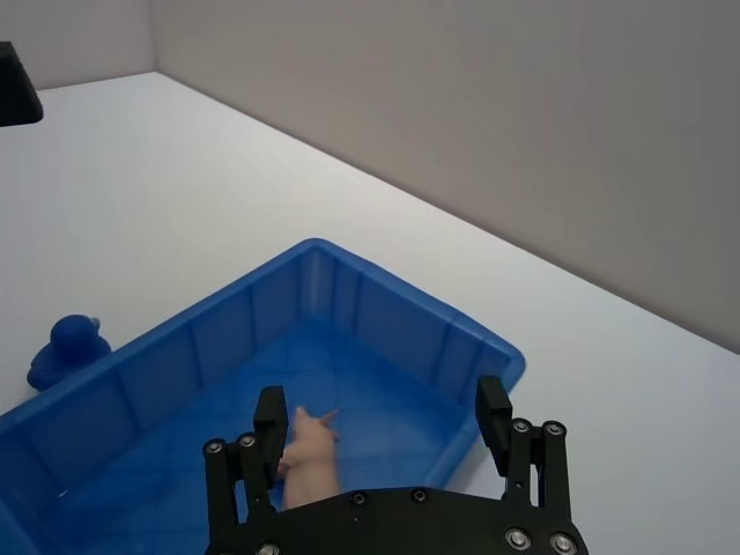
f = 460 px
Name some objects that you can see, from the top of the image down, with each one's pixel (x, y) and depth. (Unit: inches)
- blue rubber duck: [75, 341], 11.5 in
- blue plastic bin: [109, 460], 10.4 in
- pink toy pig: [308, 465], 9.9 in

